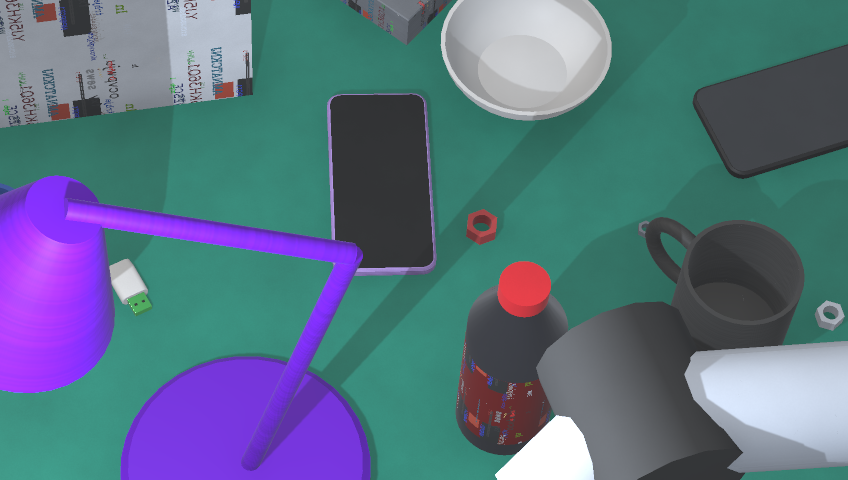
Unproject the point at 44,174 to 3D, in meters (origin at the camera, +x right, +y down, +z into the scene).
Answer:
(-0.254, -0.044, 1.569)

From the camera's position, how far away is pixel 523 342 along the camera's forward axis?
1.371 m

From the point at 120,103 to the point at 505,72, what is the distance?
26.6cm

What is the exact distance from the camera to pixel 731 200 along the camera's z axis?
158.6 cm

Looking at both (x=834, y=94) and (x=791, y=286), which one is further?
(x=834, y=94)

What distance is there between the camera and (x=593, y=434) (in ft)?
3.609

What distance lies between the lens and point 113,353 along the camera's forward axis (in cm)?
150.2

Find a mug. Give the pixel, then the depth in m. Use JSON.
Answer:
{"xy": [731, 282], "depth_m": 1.546}

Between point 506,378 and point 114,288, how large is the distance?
0.936 ft

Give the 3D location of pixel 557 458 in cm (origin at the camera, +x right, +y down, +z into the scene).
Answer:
(6.3, 10.3, 110.6)

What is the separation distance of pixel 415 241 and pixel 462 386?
138 mm

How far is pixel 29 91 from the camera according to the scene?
5.105ft

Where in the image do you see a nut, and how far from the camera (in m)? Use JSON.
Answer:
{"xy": [484, 219], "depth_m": 1.562}

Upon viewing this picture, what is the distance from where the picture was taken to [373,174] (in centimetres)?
157.2

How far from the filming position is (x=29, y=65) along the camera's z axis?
5.025 feet

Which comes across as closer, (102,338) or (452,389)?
(102,338)

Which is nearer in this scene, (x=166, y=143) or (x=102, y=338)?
(x=102, y=338)

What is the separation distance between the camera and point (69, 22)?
59.08 inches

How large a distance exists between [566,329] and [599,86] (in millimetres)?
286
